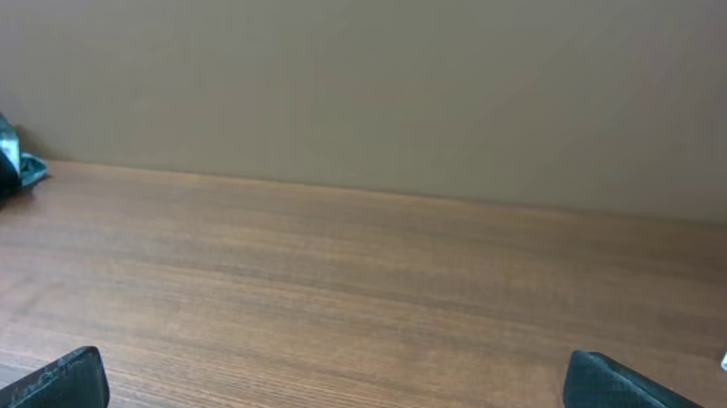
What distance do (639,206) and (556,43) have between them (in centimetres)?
22.3

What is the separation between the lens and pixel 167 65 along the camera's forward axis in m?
0.623

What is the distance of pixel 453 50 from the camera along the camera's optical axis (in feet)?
1.780

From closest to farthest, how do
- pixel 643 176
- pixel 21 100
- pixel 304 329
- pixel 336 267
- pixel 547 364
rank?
1. pixel 547 364
2. pixel 304 329
3. pixel 336 267
4. pixel 643 176
5. pixel 21 100

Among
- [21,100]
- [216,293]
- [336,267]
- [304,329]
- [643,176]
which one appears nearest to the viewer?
[304,329]

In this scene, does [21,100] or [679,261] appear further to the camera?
[21,100]

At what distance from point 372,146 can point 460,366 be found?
0.328 m

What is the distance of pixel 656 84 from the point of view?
1.691ft

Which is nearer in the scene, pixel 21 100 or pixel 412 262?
pixel 412 262

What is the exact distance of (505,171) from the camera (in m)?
0.595

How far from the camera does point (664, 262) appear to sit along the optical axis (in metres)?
0.495

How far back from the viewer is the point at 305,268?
1.555 feet

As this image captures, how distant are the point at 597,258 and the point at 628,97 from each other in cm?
18.1

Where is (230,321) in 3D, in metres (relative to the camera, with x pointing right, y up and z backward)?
(-0.112, -0.099, -0.399)

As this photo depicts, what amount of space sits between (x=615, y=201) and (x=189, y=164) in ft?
1.867

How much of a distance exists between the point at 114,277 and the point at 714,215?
2.160 ft

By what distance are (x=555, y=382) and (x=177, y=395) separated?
26.7 cm

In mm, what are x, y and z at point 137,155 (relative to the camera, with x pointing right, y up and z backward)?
(-337, 73, -701)

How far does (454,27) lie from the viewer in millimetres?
530

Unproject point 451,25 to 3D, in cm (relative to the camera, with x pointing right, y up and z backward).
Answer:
(9.8, 19.8, -53.0)

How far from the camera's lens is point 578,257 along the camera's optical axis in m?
0.501

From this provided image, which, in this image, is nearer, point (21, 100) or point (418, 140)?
point (418, 140)

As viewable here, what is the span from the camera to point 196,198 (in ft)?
2.021
